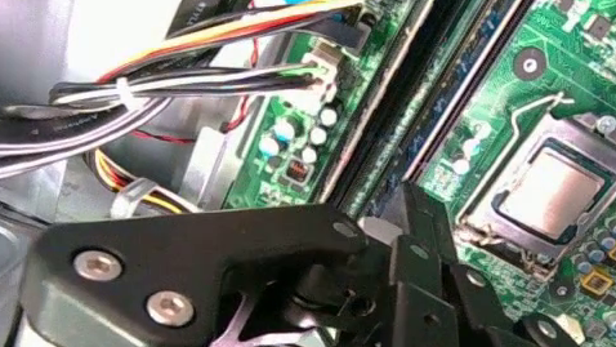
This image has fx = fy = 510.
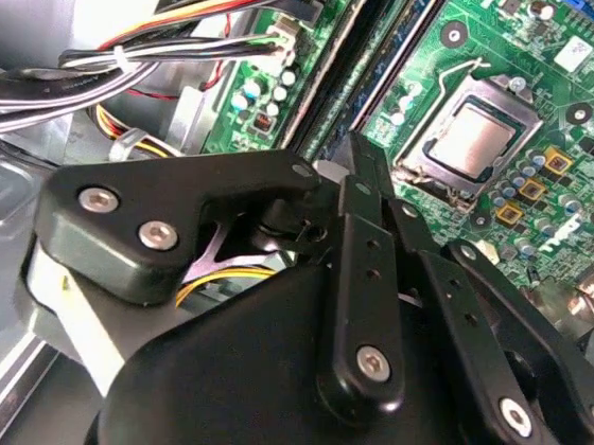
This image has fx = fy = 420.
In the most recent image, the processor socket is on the right.
